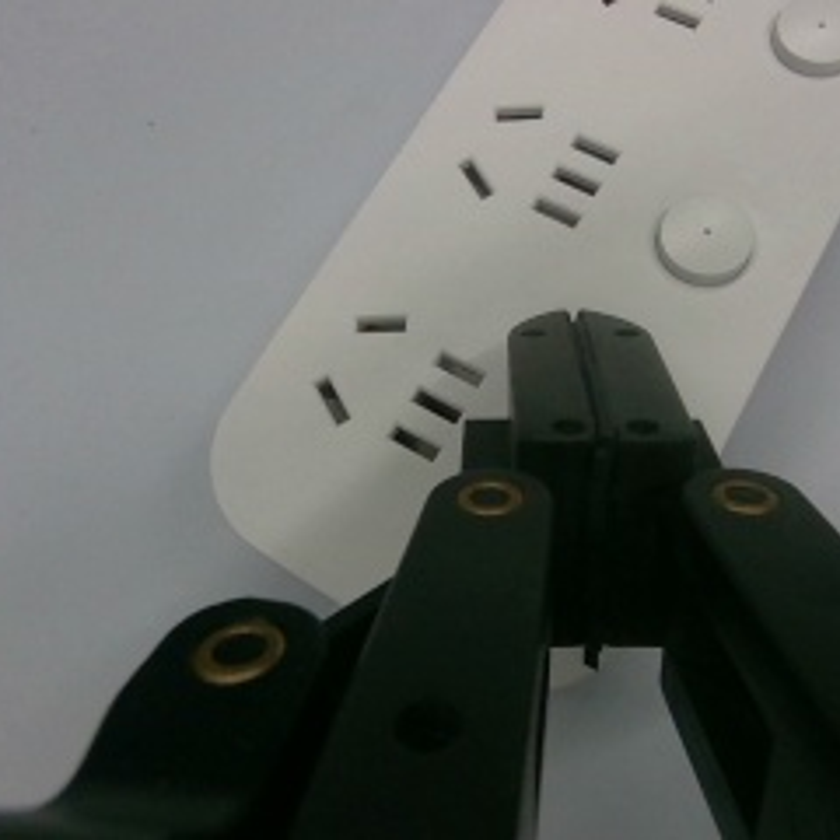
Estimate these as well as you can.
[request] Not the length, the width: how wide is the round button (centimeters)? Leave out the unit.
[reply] 1.5
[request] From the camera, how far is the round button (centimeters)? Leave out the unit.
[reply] 11.4
